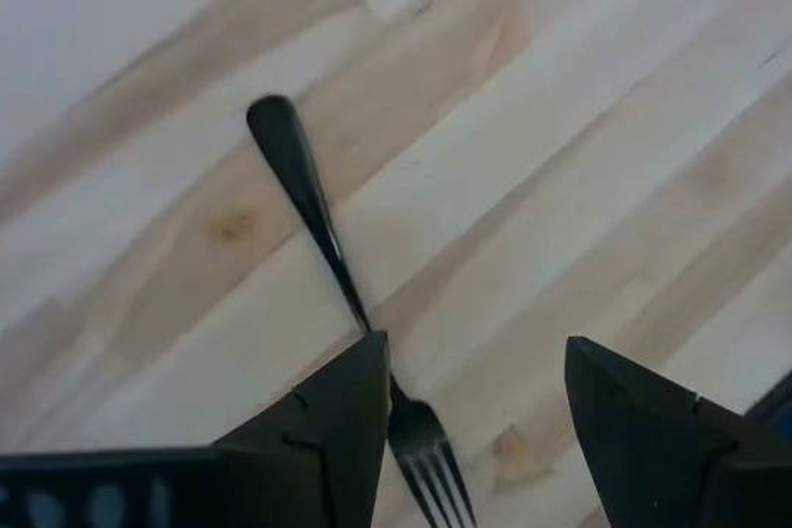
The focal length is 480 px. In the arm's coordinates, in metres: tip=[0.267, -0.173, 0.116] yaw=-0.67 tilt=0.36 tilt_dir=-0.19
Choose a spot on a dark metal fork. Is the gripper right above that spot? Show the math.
Dark metal fork: at (310, 208)
Where the gripper would land: (387, 272)
Error right in the image: about -0.031 m
Error up in the image: about 0.028 m
Image right, in the arm's axes = (cos(yaw), sin(yaw)) = (cos(-0.67), sin(-0.67)) = (0.784, -0.621)
Image up, in the arm's axes = (-sin(yaw), cos(yaw)) = (0.621, 0.784)
Move = error right * image right + error up * image up = -0.031 * (0.784, -0.621) + 0.028 * (0.621, 0.784) = (-0.007, 0.041) m
Target = tip + move = (0.267, -0.173) + (-0.007, 0.041) = (0.260, -0.132) m
Distance to move = sqrt((-0.007)^2 + 0.041^2) = 0.042 m
Lined up (within 0.02 m)? 0.042 >= 0.02, so no
